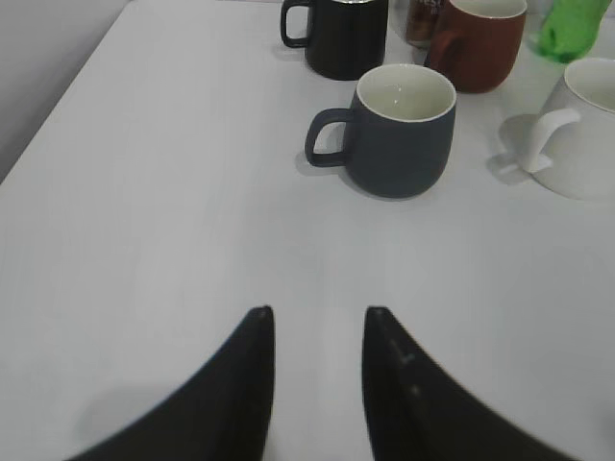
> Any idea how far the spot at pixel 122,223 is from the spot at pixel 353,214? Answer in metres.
0.184 m
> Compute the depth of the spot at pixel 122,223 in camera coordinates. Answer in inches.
14.8 in
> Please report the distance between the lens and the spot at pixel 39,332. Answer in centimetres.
31.1 cm
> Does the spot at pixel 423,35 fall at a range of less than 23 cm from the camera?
No
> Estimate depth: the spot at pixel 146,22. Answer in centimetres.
60.0 cm
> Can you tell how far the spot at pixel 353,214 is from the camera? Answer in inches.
15.2 in
